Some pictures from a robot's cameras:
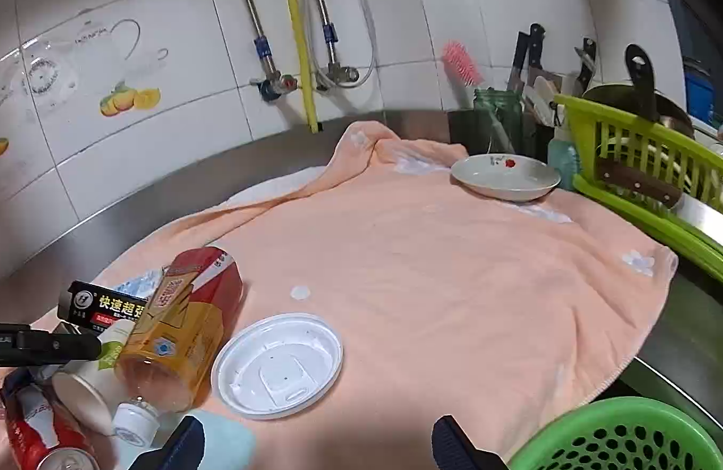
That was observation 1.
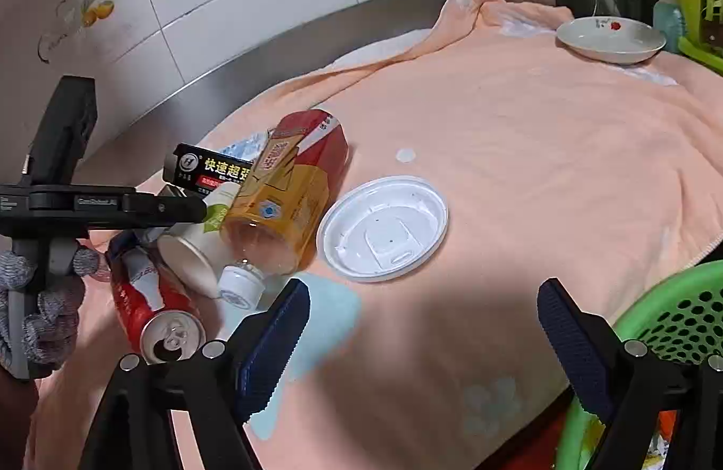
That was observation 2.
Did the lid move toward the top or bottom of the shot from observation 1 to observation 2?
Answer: top
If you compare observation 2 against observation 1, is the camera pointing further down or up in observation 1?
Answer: up
